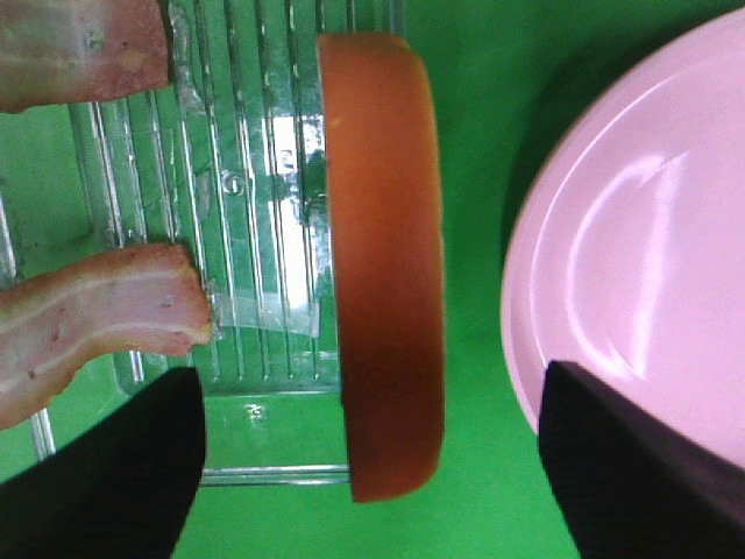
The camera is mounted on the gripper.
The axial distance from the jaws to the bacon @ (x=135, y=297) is 110 mm.
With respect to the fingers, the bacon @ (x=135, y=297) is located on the left.
